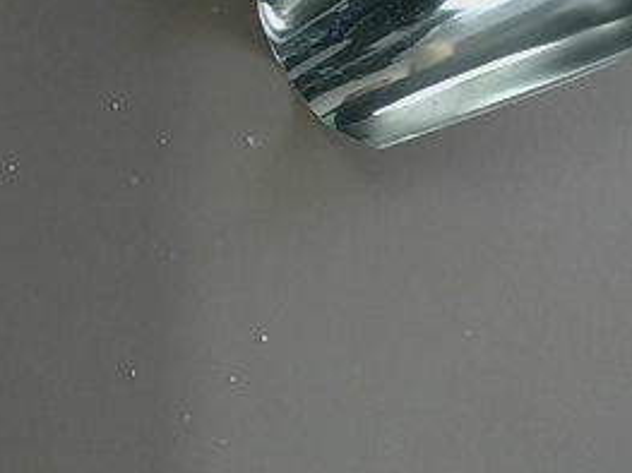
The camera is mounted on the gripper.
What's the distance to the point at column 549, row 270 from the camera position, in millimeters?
That's 354 mm.
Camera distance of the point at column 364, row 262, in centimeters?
About 35.6 cm.
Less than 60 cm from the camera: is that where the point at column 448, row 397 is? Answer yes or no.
Yes
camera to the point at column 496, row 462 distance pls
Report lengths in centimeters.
That's 36.2 cm.
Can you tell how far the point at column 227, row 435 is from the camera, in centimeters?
About 36.5 cm from the camera.
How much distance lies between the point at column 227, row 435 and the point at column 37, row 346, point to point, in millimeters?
About 66 mm apart.
